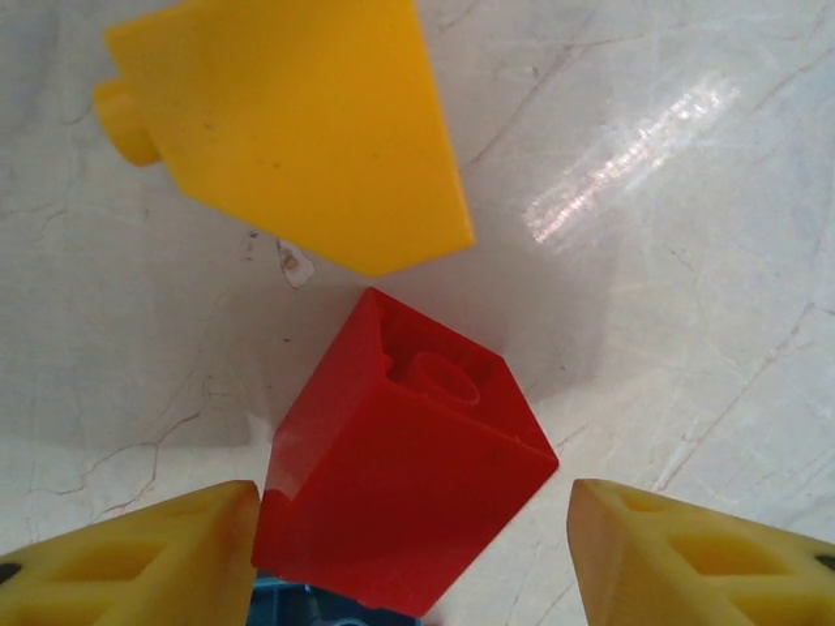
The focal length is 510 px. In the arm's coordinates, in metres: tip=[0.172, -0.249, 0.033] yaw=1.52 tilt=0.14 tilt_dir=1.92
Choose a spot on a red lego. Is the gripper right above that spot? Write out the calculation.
Red lego: pixel (405, 489)
Going straight down, the gripper lands at: (414, 508)
Error right in the image ≈ -0.004 m
Error up in the image ≈ 0.018 m
Image right, in the arm's axes = (cos(yaw), sin(yaw)) = (cos(1.52), sin(1.52)) = (0.051, 0.999)
Image up, in the arm's axes = (-sin(yaw), cos(yaw)) = (-0.999, 0.051)
Move = error right · image right + error up · image up = -0.004 · (0.051, 0.999) + 0.018 · (-0.999, 0.051) = (-0.018, -0.003) m
Goal = tip + move = (0.172, -0.249) + (-0.018, -0.003) = (0.154, -0.252) m
Distance to move = √((-0.018)² + (-0.003)²) = 0.018 m
Lined up (within 0.02 m)? 0.018 < 0.02, so yes
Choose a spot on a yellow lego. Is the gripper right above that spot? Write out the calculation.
Yellow lego: pixel (294, 124)
Going straight down, the gripper lands at: (414, 508)
Error right in the image ≈ -0.014 m
Error up in the image ≈ 0.066 m
Image right, in the arm's axes = (cos(yaw), sin(yaw)) = (cos(1.52), sin(1.52)) = (0.051, 0.999)
Image up, in the arm's axes = (-sin(yaw), cos(yaw)) = (-0.999, 0.051)
Move = error right · image right + error up · image up = -0.014 · (0.051, 0.999) + 0.066 · (-0.999, 0.051) = (-0.067, -0.011) m
Goal = tip + move = (0.172, -0.249) + (-0.067, -0.011) = (0.105, -0.260) m
Distance to move = √((-0.067)² + (-0.011)²) = 0.068 m
Lined up (within 0.02 m)? 0.068 ≥ 0.02, so no
